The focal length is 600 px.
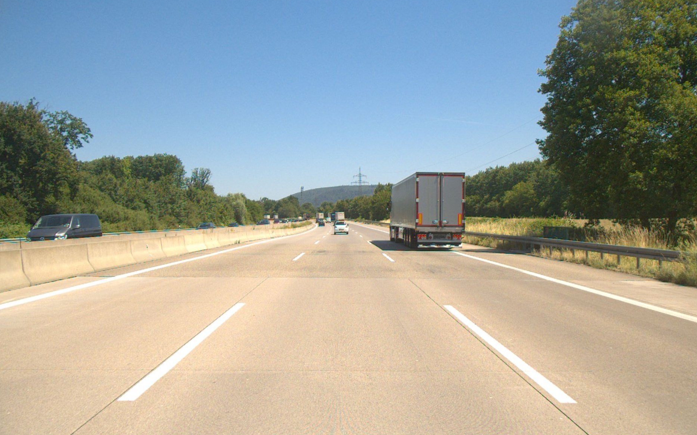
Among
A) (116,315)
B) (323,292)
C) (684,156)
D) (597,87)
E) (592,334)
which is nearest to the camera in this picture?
(592,334)

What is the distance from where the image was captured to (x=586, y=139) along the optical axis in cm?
3055

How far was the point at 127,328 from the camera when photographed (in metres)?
8.55

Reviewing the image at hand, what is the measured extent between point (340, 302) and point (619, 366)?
19.2 feet

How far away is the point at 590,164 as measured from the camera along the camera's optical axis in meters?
28.5

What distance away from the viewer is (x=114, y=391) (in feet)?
17.9

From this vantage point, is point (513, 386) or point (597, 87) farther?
point (597, 87)

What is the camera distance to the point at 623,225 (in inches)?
1159

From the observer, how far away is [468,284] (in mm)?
14642

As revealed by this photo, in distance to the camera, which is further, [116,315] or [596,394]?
[116,315]

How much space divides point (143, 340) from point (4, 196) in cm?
7846

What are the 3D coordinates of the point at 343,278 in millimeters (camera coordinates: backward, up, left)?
(-16028, -1541, 146)

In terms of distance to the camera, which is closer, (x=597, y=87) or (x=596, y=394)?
(x=596, y=394)

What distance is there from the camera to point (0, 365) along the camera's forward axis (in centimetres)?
646

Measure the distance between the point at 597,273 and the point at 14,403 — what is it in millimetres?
16439

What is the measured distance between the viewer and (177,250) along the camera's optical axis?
26.0 meters

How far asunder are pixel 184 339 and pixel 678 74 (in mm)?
26659

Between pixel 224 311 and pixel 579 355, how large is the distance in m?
5.76

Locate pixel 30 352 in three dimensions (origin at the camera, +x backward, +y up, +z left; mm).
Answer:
(-7082, -1500, 3692)

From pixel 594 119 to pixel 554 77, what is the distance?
299 cm

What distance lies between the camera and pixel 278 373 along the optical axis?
6165 mm

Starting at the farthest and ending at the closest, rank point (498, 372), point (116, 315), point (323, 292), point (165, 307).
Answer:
1. point (323, 292)
2. point (165, 307)
3. point (116, 315)
4. point (498, 372)

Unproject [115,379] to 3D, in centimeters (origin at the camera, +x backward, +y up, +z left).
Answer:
(-592, -151, 226)
